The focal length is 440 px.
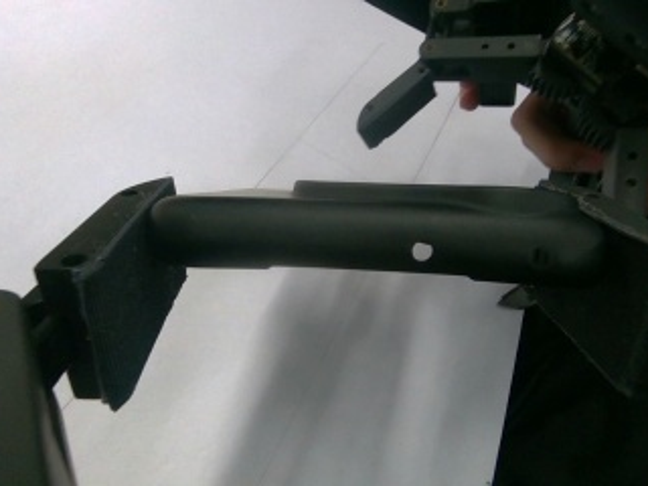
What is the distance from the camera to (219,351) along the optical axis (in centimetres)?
22.8

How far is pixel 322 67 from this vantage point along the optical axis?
393 millimetres

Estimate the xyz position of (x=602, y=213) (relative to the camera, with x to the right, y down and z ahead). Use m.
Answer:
(0.052, -0.005, 0.081)

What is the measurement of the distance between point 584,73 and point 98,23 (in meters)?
0.343

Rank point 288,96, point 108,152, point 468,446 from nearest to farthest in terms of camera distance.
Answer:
point 468,446, point 108,152, point 288,96

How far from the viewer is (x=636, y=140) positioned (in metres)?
0.160

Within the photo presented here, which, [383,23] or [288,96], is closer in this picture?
[288,96]

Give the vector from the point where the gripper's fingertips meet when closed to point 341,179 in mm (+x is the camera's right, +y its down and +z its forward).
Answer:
(7, -42, 215)

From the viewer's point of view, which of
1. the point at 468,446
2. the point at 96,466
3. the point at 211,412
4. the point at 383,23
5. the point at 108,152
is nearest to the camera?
the point at 96,466

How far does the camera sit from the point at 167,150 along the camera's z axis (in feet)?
0.956

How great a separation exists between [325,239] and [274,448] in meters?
0.164

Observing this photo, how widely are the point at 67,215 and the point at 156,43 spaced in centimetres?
17.5

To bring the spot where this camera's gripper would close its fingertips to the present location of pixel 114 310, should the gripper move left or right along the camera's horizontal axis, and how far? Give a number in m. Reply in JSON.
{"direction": "left", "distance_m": 0.042}

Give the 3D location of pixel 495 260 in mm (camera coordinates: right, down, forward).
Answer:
(31, 3, 80)

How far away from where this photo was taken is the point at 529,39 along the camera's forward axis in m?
0.179

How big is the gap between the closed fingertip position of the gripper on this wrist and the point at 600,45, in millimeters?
138

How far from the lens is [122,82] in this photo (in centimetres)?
31.4

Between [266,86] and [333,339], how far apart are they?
217 millimetres

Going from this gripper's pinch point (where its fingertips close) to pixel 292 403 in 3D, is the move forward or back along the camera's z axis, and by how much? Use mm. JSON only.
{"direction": "forward", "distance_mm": 117}

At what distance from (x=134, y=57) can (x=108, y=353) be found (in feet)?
1.043

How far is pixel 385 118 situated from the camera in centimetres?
20.5

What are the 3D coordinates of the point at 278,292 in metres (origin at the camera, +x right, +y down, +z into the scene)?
(-0.026, 0.029, 0.257)

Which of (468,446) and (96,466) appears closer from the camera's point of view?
(96,466)

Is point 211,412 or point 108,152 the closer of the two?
point 211,412

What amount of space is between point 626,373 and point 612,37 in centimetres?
14.2

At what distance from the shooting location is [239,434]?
8.24 inches

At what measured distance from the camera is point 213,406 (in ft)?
0.699
